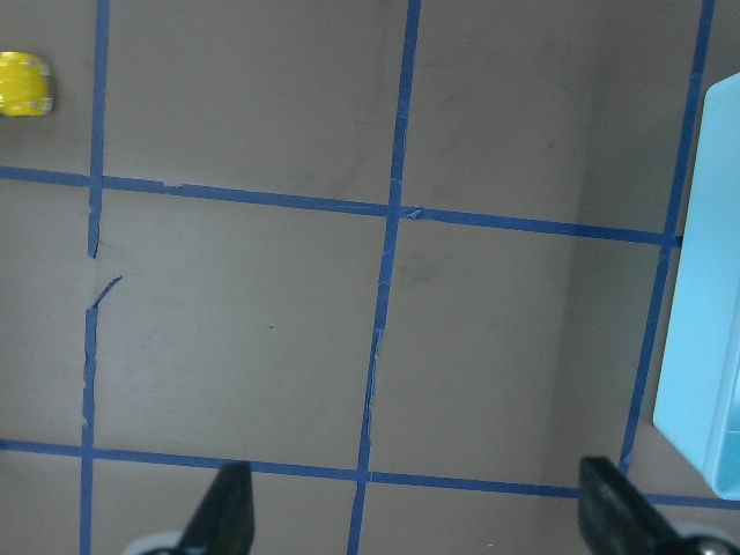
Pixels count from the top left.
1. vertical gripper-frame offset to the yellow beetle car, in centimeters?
18.7 centimeters up
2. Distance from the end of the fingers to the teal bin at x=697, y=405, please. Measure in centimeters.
about 35.8 centimeters
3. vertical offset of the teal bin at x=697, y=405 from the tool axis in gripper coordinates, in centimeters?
7.1 centimeters down
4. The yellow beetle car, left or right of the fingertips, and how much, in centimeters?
28.1 centimeters left
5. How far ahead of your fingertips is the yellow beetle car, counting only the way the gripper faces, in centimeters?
about 27.3 centimeters
